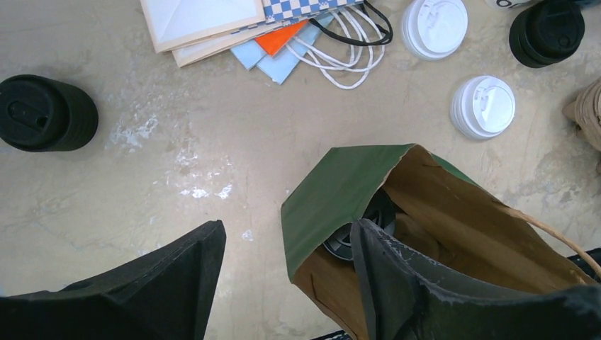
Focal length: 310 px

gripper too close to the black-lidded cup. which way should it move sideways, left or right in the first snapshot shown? Right
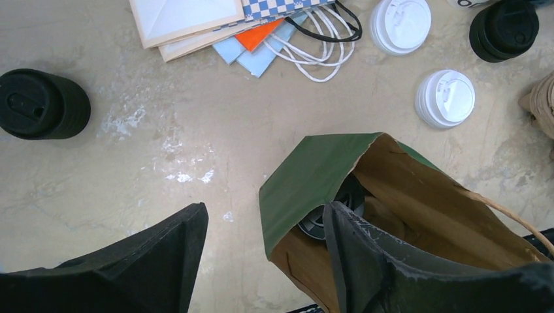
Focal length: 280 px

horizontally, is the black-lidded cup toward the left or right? Left
